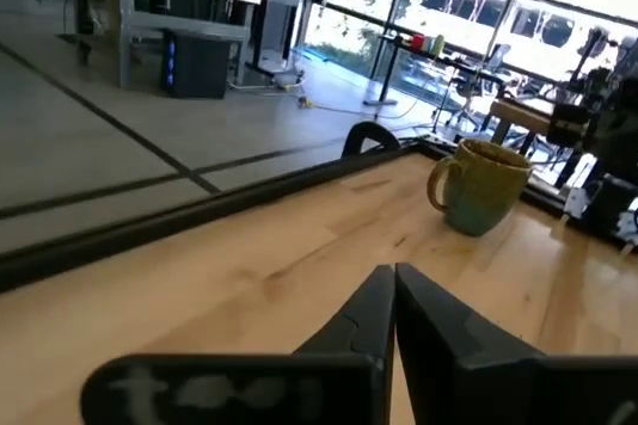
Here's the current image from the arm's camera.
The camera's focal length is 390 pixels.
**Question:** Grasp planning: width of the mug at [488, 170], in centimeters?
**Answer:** 11 cm

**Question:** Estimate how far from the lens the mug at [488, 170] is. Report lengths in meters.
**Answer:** 0.47 m

